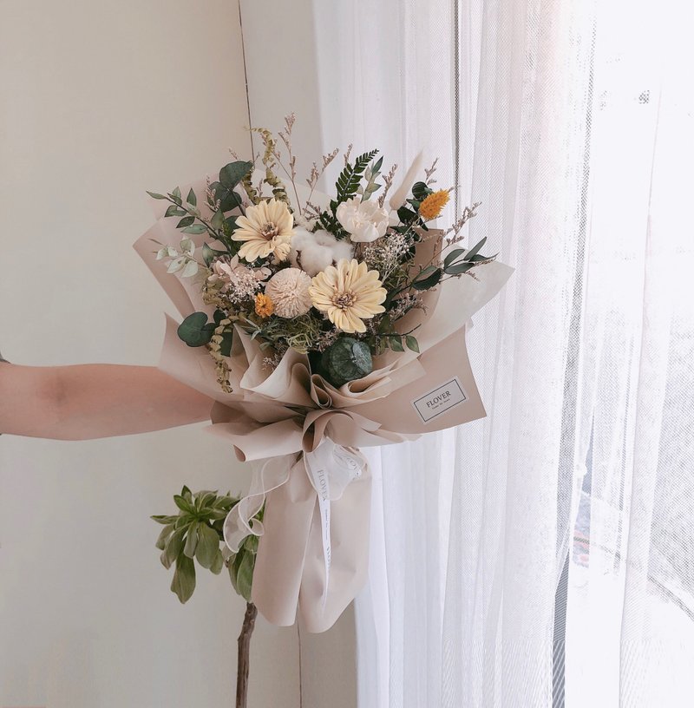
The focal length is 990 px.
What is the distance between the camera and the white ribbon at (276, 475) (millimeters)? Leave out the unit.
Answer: 1063
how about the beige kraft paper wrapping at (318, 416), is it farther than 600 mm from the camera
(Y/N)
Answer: Y
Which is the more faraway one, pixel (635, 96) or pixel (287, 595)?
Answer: pixel (287, 595)
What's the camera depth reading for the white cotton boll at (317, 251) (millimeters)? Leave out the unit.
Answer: 944
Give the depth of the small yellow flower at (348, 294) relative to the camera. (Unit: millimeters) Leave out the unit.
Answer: 913
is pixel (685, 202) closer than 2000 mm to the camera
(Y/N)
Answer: Y
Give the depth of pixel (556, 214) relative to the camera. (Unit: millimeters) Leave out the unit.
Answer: 964
